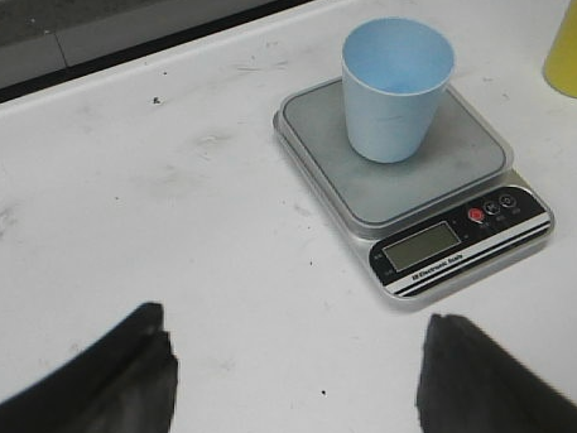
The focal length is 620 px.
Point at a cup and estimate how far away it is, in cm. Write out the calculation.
Location: (397, 59)
Edges: (398, 18), (398, 160)
Size in pixels = 160 - 18 = 142 px
Real size ≈ 9.9 cm
Distance from the camera = focal length * real size / size in pixels = 620 * 9.9 / 142 = 43.2 cm
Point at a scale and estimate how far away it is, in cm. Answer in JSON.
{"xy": [432, 221], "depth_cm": 45.0}
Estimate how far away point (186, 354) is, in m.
0.413
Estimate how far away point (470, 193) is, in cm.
46.2
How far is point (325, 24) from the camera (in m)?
0.615
